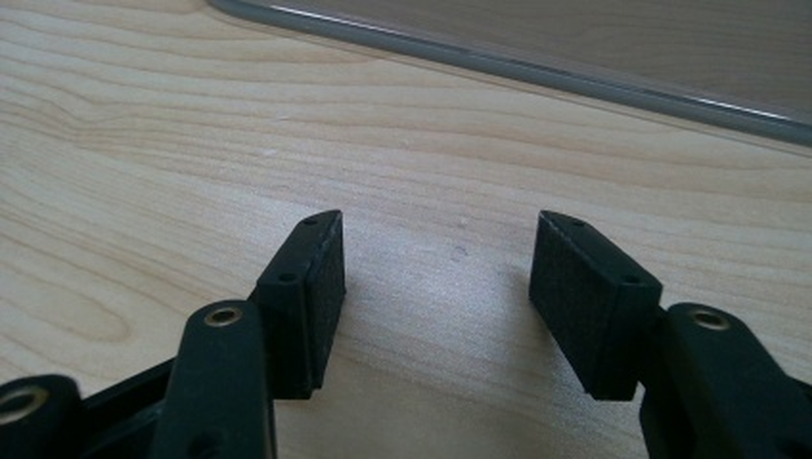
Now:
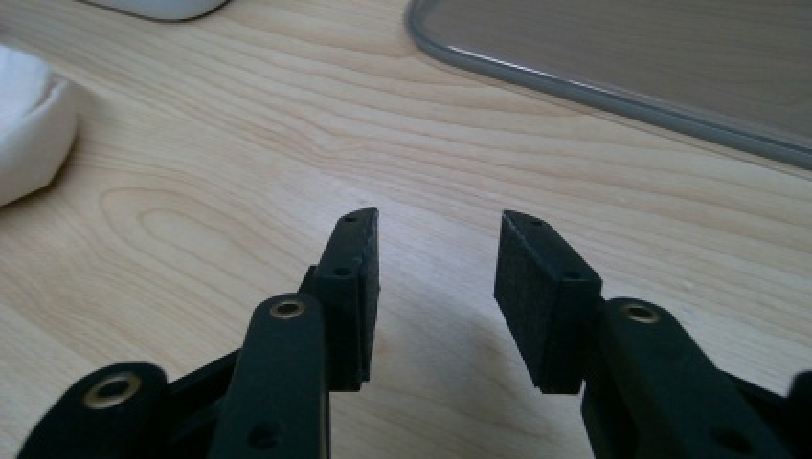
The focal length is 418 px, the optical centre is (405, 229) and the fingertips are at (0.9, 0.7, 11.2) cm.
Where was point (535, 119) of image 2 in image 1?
[325, 68]
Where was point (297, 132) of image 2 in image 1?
[52, 104]
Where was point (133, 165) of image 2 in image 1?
out of view
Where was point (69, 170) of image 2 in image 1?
out of view
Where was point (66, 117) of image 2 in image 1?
out of view
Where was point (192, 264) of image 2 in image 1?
out of view
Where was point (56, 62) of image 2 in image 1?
out of view
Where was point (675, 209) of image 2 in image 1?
[458, 146]
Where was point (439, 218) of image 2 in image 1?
[207, 183]
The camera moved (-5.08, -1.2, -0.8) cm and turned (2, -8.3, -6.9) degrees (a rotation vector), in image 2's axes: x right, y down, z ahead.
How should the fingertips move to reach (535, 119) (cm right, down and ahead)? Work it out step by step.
In image 1: (325, 68)
Lens distortion: small
With the camera's turn undone = (325, 68) rotated by (-2, 8.3, 6.9) degrees = (405, 82)
Disparity in x = 405 - 535 = -130 px
Pixels from centre = 405 - 405 = 0 px
Depth = (focal length * move right - pixels from centre * move ahead) / disparity = (418 * (-5.08) - 0 * (-0.8)) / (-130) = (-2123.44 - 0) / (-130) = -2123.44 / (-130) = 16.3 cm
Right of the camera = (x - centre x) * depth / focal length = (535 - 405) * 16.3 / 418 = 5.1 cm
Down from the camera = (y - centre y) * depth / focal length = (119 - 229) * 16.3 / 418 = -4.3 cm
Offset = (right, down, depth) - fingertips = (5.1, -4.3, 16.3) - (0.9, 0.7, 11.2) = (4.2, -5.0, 5.1) cm
Between the fingers? no
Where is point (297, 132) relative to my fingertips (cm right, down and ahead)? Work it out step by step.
In image 1: (52, 104)
Lens distortion: small
With the camera's turn undone = (52, 104) rotated by (-2, 8.3, 6.9) degrees = (162, 98)
Disparity in x = 162 - 297 = -135 px
Pixels from centre = 162 - 405 = -243 px
Depth = (focal length * move right - pixels from centre * move ahead) / disparity = (418 * (-5.08) - (-243) * (-0.8)) / (-135) = (-2123.44 - 194.4) / (-135) = -2317.84 / (-135) = 17.2 cm
Right of the camera = (x - centre x) * depth / focal length = (297 - 405) * 17.2 / 418 = -4.4 cm
Down from the camera = (y - centre y) * depth / focal length = (132 - 229) * 17.2 / 418 = -4.0 cm
Offset = (right, down, depth) - fingertips = (-4.4, -4.0, 17.2) - (0.9, 0.7, 11.2) = (-5.3, -4.7, 6.0) cm
Between the fingers? no
